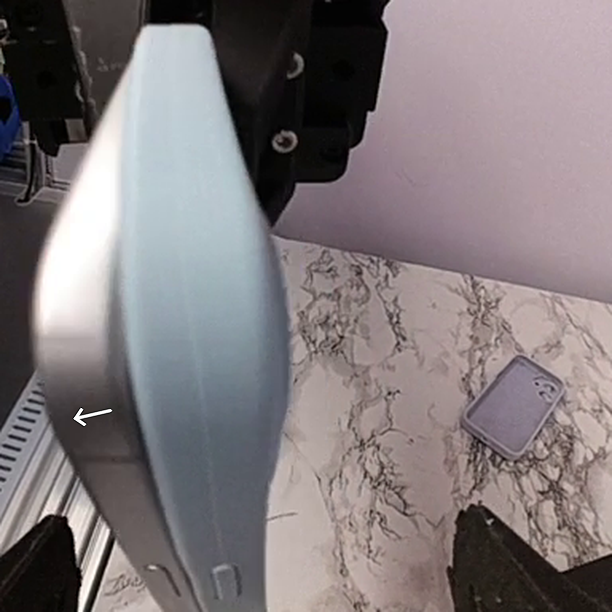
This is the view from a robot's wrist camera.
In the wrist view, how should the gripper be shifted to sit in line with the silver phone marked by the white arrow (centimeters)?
Left by 1.6 cm, up by 5.9 cm.
